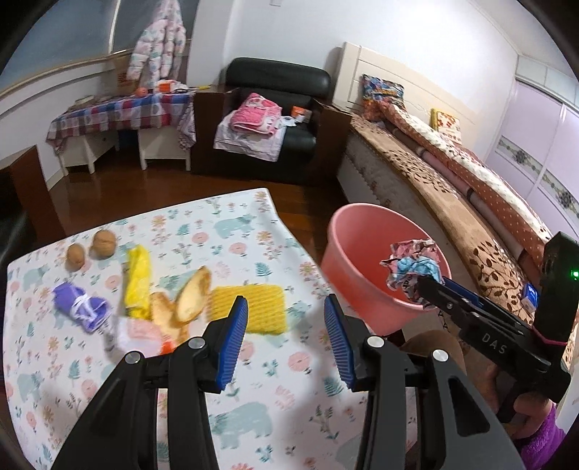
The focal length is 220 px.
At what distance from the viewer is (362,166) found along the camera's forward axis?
1056mm

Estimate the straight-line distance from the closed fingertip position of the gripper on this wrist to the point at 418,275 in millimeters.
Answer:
125

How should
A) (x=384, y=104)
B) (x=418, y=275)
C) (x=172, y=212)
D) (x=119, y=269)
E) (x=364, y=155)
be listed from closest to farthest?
(x=418, y=275)
(x=119, y=269)
(x=172, y=212)
(x=364, y=155)
(x=384, y=104)

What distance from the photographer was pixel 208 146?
1.17 meters

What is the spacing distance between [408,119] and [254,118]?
91.4 cm

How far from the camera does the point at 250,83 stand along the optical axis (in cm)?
129.9

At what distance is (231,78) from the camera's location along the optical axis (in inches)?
50.24

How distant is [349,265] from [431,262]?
0.10 meters

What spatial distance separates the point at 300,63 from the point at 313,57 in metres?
0.12

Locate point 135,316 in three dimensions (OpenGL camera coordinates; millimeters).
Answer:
(-148, -70, -172)

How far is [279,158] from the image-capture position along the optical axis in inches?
48.80

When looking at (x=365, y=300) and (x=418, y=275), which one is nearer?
(x=418, y=275)

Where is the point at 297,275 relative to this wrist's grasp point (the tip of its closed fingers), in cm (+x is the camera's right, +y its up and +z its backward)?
(1.3, -0.4, -15.3)

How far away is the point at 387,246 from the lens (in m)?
0.41

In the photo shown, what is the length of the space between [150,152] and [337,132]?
1.21 metres

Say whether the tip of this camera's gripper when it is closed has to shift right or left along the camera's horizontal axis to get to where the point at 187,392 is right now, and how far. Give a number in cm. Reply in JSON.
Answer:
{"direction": "left", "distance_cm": 3.0}

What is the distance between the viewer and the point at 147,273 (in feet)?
0.70

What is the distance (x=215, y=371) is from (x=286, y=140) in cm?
126.1

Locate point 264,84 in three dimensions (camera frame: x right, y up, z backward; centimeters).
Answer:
(-16.8, 117.1, -131.0)

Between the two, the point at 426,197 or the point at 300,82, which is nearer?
the point at 426,197

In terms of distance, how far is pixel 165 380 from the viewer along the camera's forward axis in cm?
6.1

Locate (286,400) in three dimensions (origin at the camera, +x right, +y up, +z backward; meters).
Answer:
(-0.001, -0.146, -0.174)

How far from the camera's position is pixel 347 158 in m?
1.22

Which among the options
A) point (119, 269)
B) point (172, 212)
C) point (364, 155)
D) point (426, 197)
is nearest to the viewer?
point (119, 269)

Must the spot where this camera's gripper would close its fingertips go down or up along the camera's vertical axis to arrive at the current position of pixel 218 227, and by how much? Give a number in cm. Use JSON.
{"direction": "up", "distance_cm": 6.1}

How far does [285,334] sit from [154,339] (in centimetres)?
13.4

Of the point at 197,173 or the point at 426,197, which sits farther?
the point at 197,173
